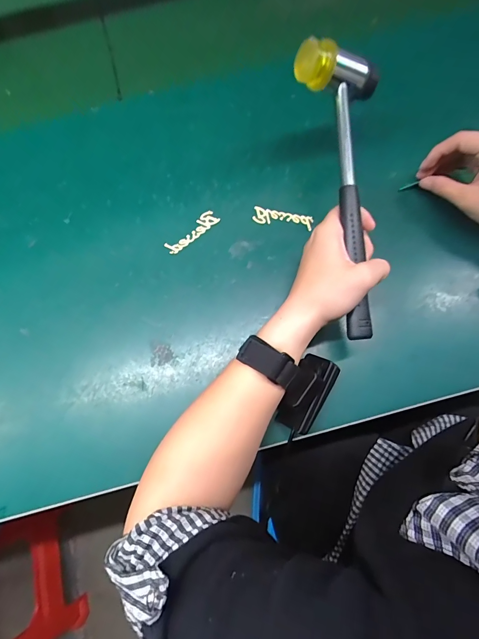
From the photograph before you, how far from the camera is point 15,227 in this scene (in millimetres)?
397

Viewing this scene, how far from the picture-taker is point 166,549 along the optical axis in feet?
0.708

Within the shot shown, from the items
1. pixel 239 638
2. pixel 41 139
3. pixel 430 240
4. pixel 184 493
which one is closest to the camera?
pixel 239 638

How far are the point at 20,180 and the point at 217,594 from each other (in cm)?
46.4

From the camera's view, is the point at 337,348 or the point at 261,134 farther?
the point at 261,134

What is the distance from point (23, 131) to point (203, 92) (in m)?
0.238

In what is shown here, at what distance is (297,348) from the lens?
0.282 meters

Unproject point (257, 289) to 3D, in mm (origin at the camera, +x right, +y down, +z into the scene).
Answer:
(20, -32, 366)

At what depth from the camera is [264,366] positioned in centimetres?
27.5

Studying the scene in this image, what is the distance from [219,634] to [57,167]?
1.511 feet

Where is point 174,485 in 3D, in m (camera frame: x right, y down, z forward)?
(-0.048, 0.123, 0.252)

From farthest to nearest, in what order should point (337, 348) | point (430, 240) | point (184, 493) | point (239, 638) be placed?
1. point (430, 240)
2. point (337, 348)
3. point (184, 493)
4. point (239, 638)

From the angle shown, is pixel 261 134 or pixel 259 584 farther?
pixel 261 134

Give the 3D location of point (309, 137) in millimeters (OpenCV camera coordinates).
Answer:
(86, -222, 416)

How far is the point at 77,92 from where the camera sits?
44.6 cm

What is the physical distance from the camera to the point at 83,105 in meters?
0.432

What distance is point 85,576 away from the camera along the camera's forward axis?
956 millimetres

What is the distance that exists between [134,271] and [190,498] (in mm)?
238

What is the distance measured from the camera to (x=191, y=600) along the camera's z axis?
177mm

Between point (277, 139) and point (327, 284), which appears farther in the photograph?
point (277, 139)

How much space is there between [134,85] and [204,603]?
55.4 cm

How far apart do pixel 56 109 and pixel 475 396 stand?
588 mm

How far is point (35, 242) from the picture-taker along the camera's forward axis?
39.1 cm
